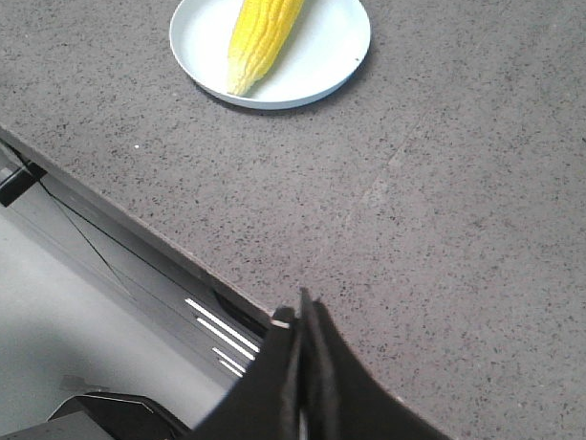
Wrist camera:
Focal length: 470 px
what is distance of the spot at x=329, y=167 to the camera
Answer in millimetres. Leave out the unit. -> 383
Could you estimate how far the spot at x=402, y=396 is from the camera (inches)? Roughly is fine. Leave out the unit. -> 12
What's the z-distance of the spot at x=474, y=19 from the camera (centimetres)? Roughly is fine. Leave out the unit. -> 47
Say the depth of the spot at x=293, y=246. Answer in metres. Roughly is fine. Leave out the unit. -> 0.35
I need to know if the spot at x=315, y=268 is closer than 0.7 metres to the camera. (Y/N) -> Y
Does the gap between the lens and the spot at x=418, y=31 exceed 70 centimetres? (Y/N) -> N
